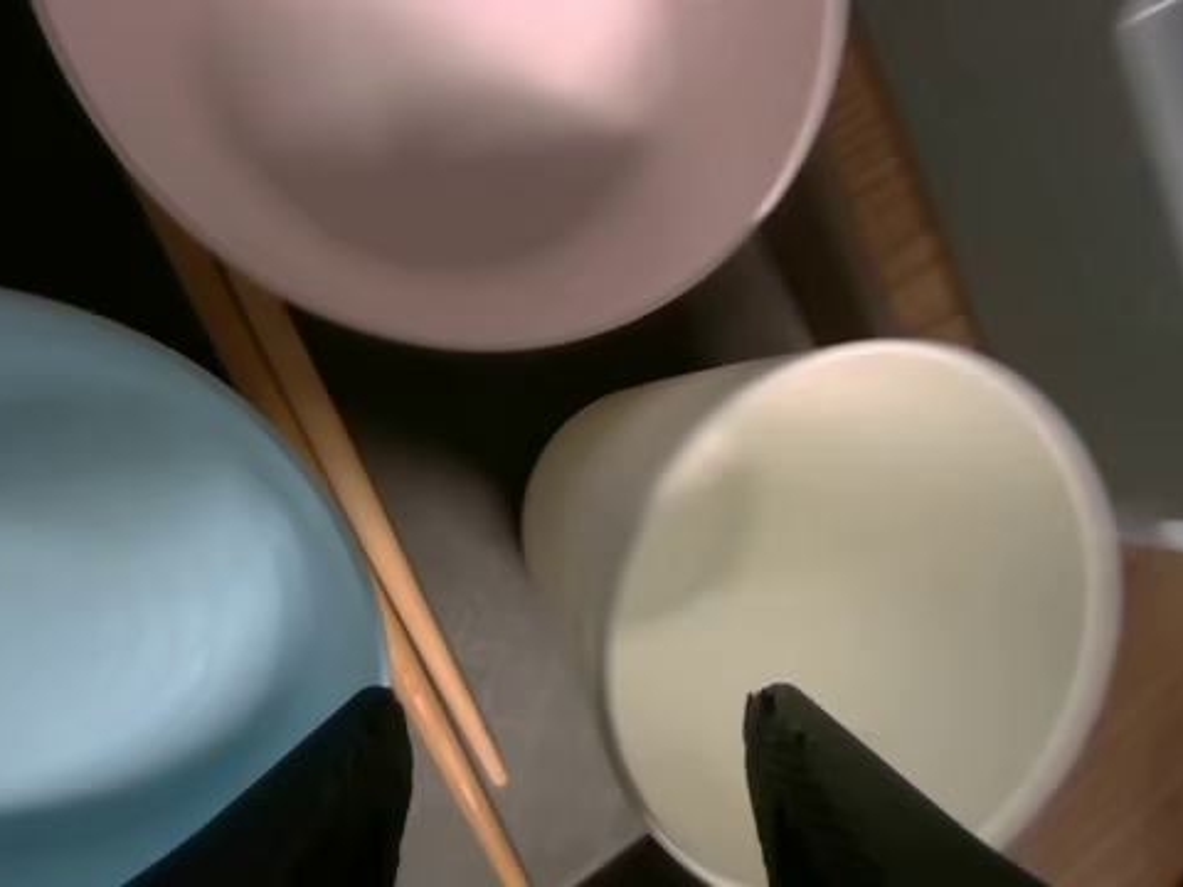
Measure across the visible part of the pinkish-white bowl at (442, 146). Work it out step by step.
Physical span ≈ 9.6 cm
Opposite edges: (131, 174), (794, 174)
Span in the image = 794 - 131 = 663 px
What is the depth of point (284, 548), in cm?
15.1
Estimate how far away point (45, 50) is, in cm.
13.9
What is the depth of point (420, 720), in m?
0.169
